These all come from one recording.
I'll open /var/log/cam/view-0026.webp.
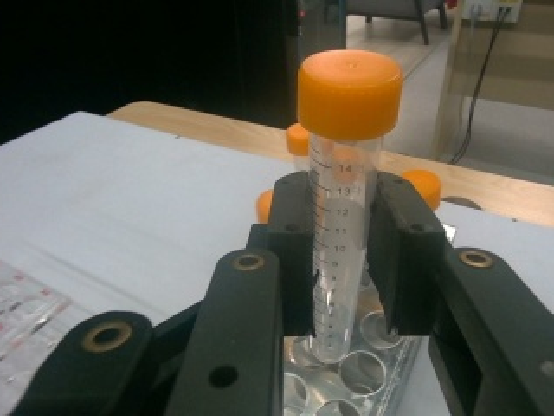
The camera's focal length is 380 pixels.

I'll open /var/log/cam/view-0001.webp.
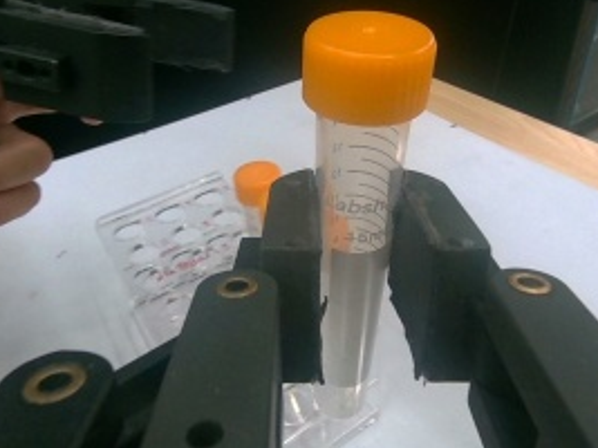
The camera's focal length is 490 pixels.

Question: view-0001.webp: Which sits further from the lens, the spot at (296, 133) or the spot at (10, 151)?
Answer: The spot at (296, 133)

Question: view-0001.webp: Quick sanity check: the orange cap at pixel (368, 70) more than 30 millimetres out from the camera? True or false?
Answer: True

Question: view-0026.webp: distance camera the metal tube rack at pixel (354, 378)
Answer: 152 millimetres

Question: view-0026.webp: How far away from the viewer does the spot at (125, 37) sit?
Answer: 1322 millimetres

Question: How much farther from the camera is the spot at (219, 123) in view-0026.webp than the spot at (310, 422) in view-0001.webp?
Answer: 348 millimetres

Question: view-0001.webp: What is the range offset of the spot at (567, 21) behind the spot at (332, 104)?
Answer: 1205 millimetres

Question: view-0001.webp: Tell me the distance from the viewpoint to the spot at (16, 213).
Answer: 215 millimetres

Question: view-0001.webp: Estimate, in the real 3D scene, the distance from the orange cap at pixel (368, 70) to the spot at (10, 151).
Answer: 186 millimetres

